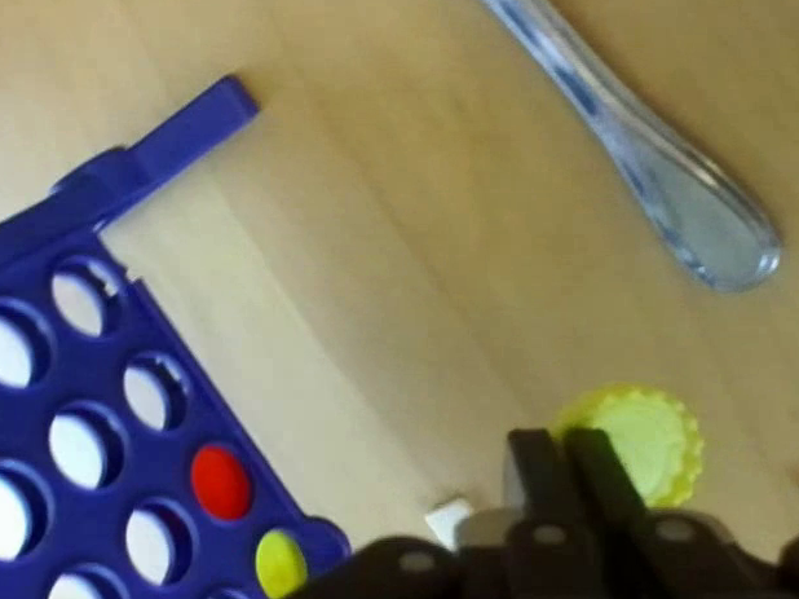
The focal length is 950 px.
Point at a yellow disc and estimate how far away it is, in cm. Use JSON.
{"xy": [648, 424], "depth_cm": 16.3}
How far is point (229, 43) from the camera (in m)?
0.30
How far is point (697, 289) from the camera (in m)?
0.27
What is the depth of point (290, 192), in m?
0.31
